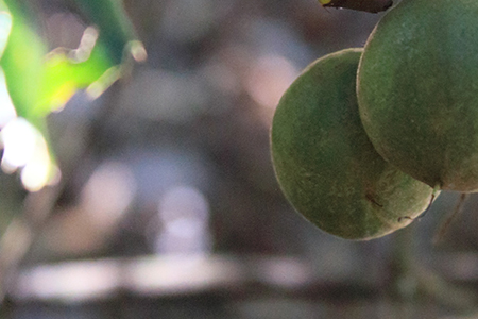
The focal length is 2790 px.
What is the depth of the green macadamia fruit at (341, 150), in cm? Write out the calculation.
Edges: (307, 66), (392, 232)
Physical span: about 3.0 cm
Apparent span = sqrt((392 - 307)^2 + (232 - 66)^2) = 186 px
Distance = focal length * physical span / apparent span = 2790 * 3.0 / 186 = 45.0 cm
